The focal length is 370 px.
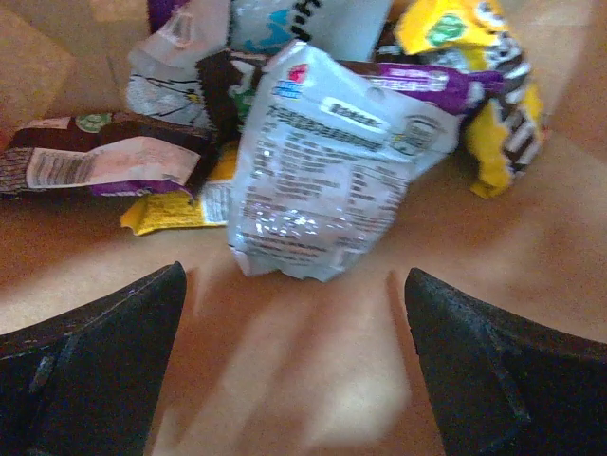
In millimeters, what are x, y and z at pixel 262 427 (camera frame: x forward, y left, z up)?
(151, 14, -80)

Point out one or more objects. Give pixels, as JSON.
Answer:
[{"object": "silver packet", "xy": [322, 180]}]

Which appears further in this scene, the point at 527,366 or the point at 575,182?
the point at 575,182

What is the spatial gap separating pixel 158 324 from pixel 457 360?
94mm

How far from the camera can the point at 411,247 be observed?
185 millimetres

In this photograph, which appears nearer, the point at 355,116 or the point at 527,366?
the point at 527,366

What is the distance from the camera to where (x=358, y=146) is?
0.158 meters

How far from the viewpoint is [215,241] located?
0.619 feet

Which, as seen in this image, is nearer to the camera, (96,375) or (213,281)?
(96,375)

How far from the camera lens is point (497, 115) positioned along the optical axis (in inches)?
6.55

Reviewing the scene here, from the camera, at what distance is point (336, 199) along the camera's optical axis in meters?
0.156

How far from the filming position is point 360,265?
0.596ft

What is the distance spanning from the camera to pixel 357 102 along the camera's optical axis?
146mm

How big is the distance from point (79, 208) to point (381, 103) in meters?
0.163

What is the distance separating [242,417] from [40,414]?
97mm

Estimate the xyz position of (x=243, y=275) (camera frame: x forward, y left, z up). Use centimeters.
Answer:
(18.1, 2.6, -2.2)

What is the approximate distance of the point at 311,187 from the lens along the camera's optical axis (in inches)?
6.15

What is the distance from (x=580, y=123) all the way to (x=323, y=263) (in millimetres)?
180
